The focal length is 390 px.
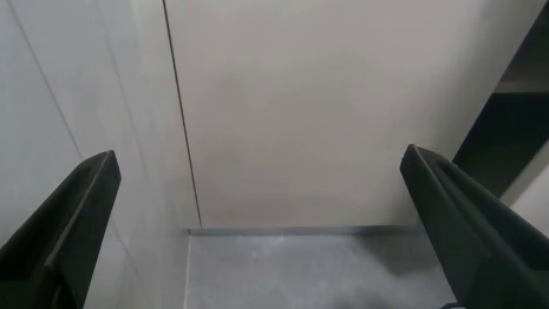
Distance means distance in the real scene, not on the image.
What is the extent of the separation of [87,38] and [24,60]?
0.316ft

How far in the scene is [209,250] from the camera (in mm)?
796

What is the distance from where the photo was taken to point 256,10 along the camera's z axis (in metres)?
0.445

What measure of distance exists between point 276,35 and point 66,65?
0.841 feet

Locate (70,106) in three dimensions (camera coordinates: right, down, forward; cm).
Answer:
(-16.0, -3.8, 28.7)

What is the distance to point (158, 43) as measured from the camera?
454 mm

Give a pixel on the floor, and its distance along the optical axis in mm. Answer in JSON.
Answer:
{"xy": [306, 291], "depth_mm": 762}

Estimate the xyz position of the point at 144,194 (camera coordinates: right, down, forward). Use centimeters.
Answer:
(-16.2, 4.9, 46.1)

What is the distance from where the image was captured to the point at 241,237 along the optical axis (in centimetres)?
82.7

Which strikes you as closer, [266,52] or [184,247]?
[266,52]

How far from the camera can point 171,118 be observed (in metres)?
0.527

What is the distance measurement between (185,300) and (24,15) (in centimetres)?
60.5

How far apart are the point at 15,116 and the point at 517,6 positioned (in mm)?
535

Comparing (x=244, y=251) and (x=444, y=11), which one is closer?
(x=444, y=11)

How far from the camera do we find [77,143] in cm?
29.5

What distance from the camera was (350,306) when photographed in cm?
75.1

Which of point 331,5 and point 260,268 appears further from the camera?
point 260,268

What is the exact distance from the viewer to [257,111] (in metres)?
0.538
